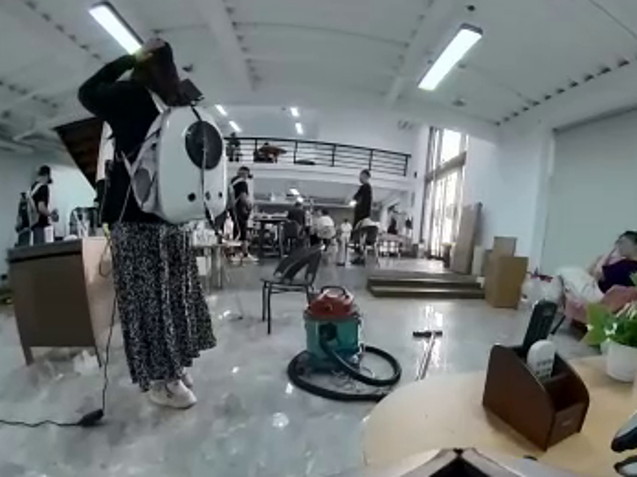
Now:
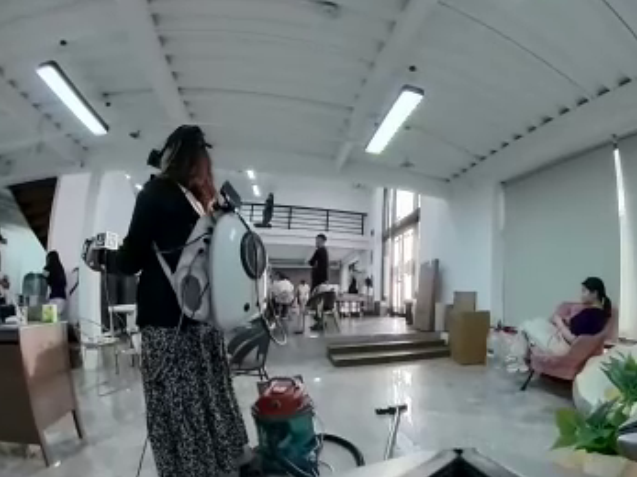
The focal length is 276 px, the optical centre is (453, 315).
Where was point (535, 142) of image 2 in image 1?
[591, 91]
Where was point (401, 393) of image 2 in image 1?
[436, 322]
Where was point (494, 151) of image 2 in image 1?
[548, 97]
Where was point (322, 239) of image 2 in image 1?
[366, 175]
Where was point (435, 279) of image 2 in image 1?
[477, 223]
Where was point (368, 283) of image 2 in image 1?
[407, 225]
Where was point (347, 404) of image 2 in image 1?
[386, 325]
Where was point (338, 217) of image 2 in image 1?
[382, 157]
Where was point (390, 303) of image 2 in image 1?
[428, 246]
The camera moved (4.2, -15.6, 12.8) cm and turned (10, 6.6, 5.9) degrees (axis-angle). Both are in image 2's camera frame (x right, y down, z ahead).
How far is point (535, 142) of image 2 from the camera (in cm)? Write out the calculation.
Match in image 1: (591, 91)
Lens distortion: too large to triangulate
Depth ~ 287.2 cm
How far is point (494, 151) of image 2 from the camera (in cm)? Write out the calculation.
Match in image 1: (548, 97)
Lens distortion: too large to triangulate
Depth ~ 342.9 cm
